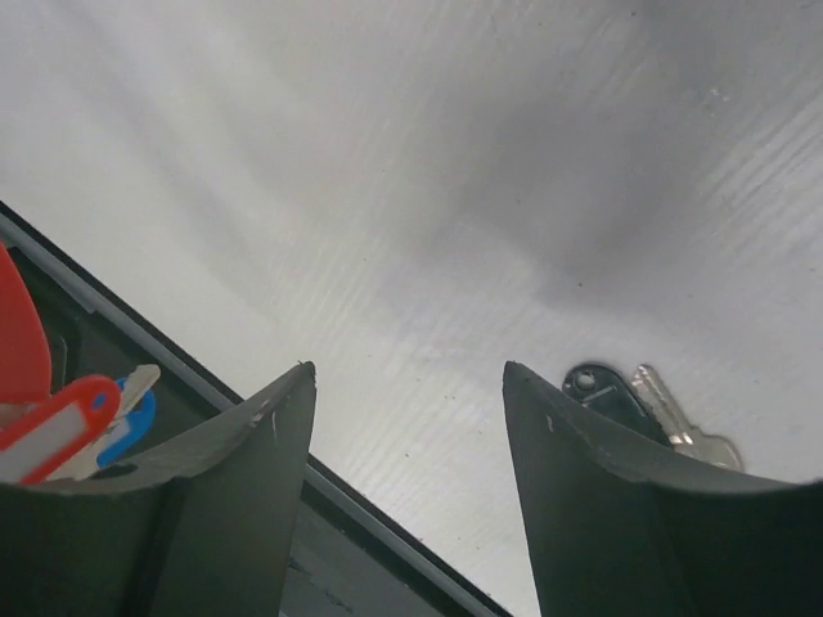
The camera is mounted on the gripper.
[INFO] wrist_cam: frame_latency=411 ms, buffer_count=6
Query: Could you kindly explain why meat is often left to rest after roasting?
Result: Resting helps the meat hold on to its juices when it is cut.
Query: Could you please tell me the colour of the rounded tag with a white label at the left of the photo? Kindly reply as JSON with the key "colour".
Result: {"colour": "red"}
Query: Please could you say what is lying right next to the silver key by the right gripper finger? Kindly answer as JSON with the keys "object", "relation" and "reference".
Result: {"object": "dark rounded piece with a hole", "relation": "next to", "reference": "silver key"}
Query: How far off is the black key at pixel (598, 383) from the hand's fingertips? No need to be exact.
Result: 7 cm
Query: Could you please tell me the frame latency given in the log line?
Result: 411 ms
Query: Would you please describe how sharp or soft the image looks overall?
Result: Somewhat soft and slightly blurry
